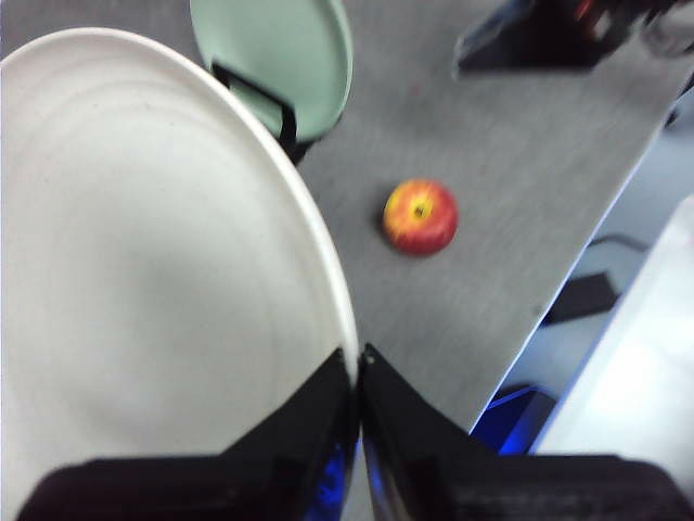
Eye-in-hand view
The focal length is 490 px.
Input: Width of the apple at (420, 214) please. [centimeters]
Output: 7.2 cm
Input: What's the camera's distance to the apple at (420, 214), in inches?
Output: 18.6 in
